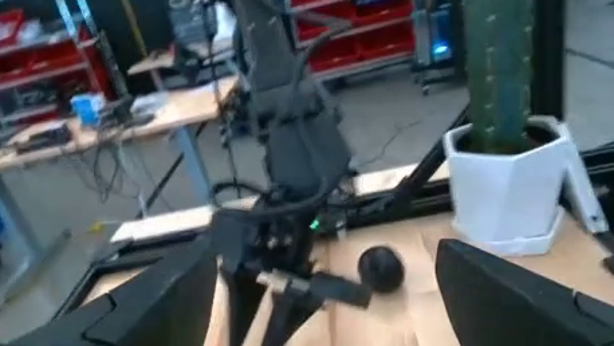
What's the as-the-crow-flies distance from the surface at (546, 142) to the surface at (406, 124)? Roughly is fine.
They're about 2.9 m apart.

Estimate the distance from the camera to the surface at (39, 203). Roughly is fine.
About 3.7 m.

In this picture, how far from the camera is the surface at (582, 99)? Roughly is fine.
Its depth is about 3.0 m.

